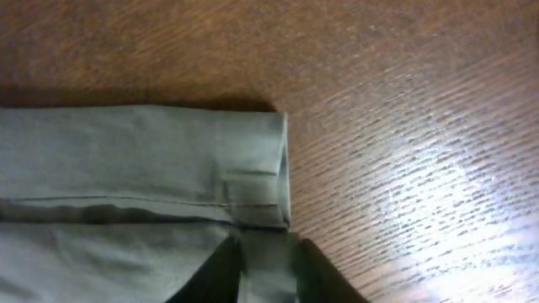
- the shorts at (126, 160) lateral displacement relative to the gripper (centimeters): left 4.9
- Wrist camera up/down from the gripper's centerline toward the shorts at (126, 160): up
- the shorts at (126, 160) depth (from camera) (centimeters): 9.5
